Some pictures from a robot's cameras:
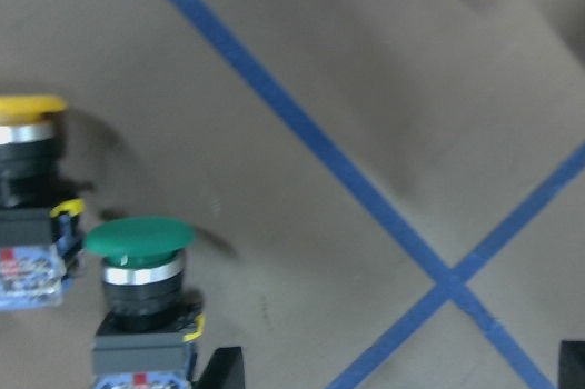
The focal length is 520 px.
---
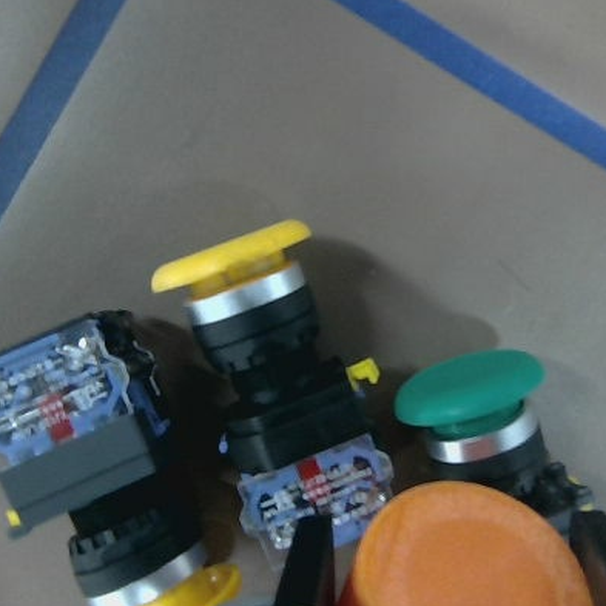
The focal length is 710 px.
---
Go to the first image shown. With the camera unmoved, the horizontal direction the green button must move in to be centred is right.
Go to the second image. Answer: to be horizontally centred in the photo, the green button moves left.
